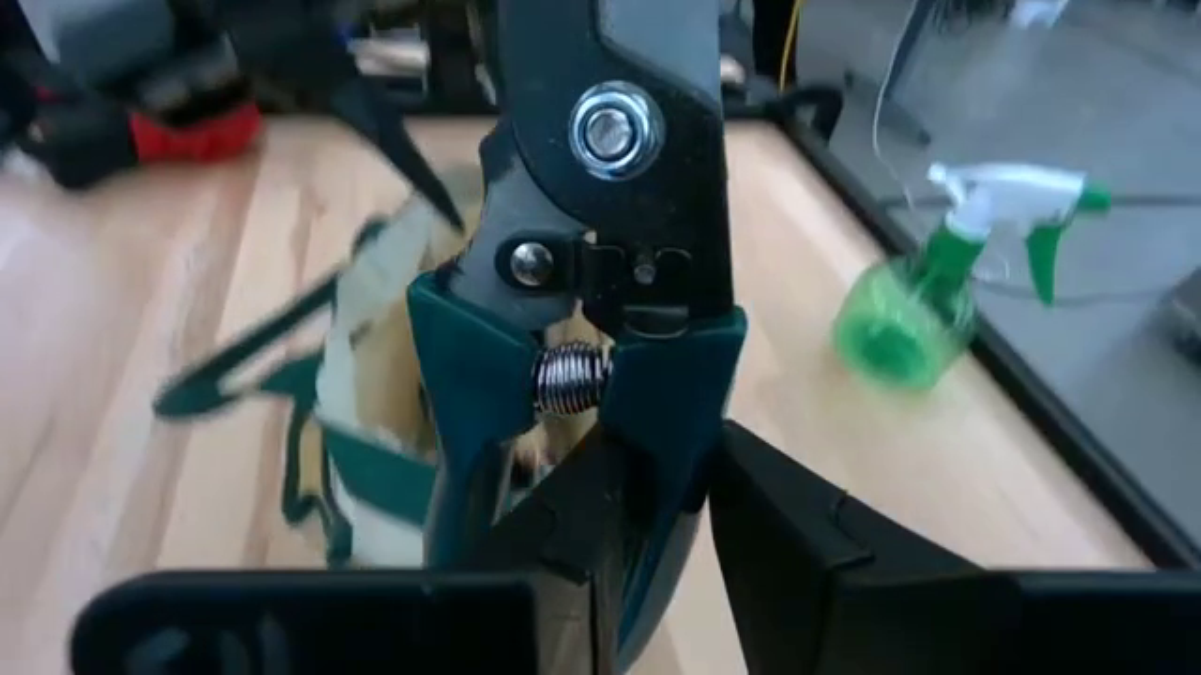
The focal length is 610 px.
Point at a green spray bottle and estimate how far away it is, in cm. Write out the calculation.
Position in the image: (907, 317)
Edges: (893, 384), (1035, 167)
Size in pixels = √((1035 - 893)² + (384 - 167)²) = 259 px
Physical size ≈ 16.1 cm
Depth = focal length · physical size / size in pixels = 610 · 16.1 / 259 = 37.9 cm
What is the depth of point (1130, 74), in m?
3.777
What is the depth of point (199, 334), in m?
0.381
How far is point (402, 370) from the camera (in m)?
0.193
